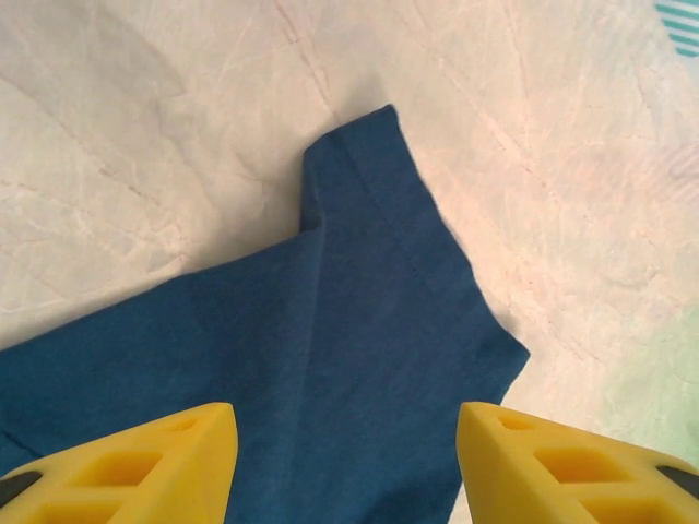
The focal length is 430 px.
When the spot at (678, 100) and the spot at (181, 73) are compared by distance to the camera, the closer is the spot at (181, 73).
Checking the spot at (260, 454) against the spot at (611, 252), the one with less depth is the spot at (260, 454).
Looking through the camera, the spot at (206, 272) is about 15.6 centimeters away.
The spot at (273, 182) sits 16.5 centimeters from the camera.
